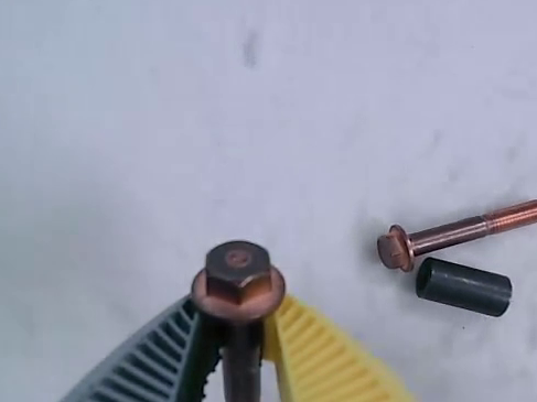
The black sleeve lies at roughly 20.3 centimetres from the camera.
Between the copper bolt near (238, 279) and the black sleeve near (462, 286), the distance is 13.1 centimetres.
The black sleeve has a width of 1.8 centimetres.
